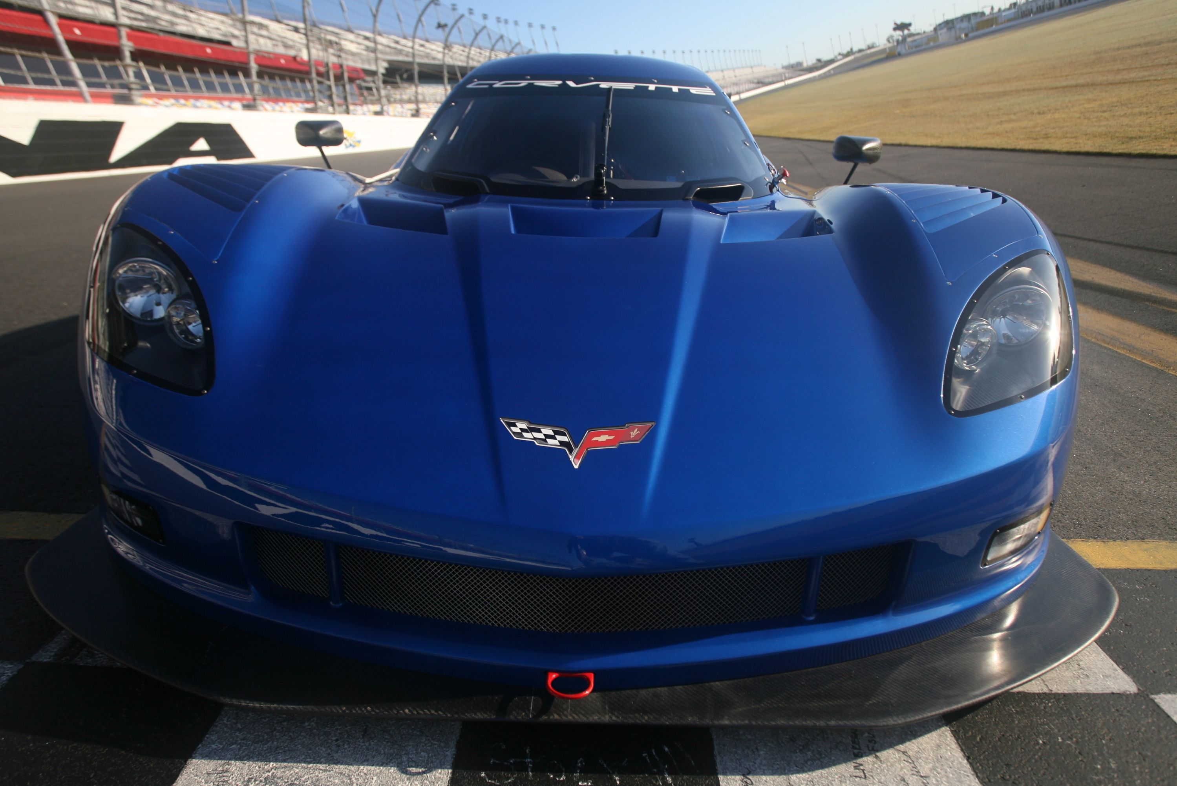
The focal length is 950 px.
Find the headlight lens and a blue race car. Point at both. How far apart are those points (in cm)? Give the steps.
Headlight lens: at (148, 313), depth ≈ 198.1 cm
Blue race car: at (531, 352), depth ≈ 188.1 cm
Difference across the image ≈ 81.1 cm
Depth difference = 198.1 - 188.1 = 10.0 cm
Straight-line distance = √(difference across the image² + depth difference²) = √(81.1² + 10.0²) = 81.7 cm
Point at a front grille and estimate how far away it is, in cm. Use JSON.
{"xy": [573, 594], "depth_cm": 164.5}
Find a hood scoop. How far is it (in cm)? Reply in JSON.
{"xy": [586, 221], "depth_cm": 241.1}
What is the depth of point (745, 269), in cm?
218.6
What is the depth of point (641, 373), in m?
1.842
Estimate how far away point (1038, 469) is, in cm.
181.0
